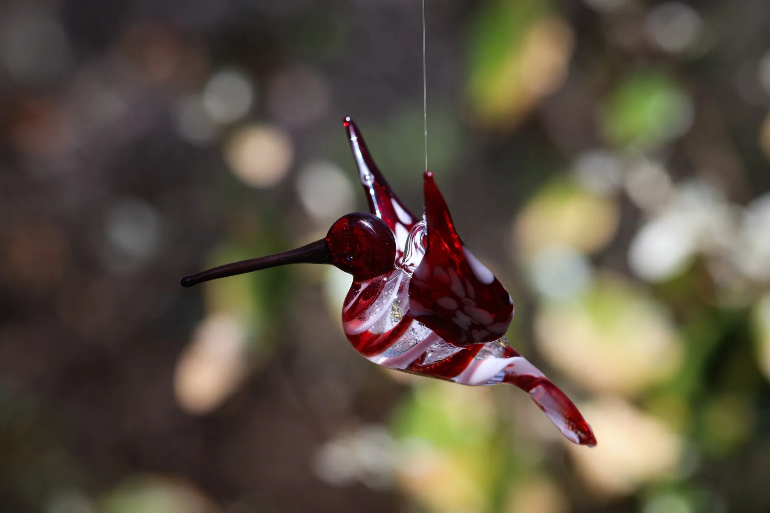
1. is the glass hummingbird ornament closer than 310 mm to the camera
yes
2. what is distance of point 383,345 to the camera
In millimeters, please. Roughly is fine. Use a full sentence.
Point 383,345 has a depth from the camera of 169 mm.
3. Is distance camera to point 559,406 smaller than 350 mm?
yes
4. The glass hummingbird ornament at 419,296 to point 383,345, how far in millimeters? Roughly is fine. Use a full sentence.
Point 383,345 lies at a distance from the glass hummingbird ornament at 419,296 of about 15 mm.
5. From the camera, how far is point 374,287 in millimeters? Roughly is fine. Use a full sentence.
From the viewpoint of this photo, point 374,287 is 175 mm away.
6. How far off is point 424,281 from whoever took this picture in millimeters? Roughly is fine. Use a full sentence.
From the viewpoint of this photo, point 424,281 is 156 mm away.
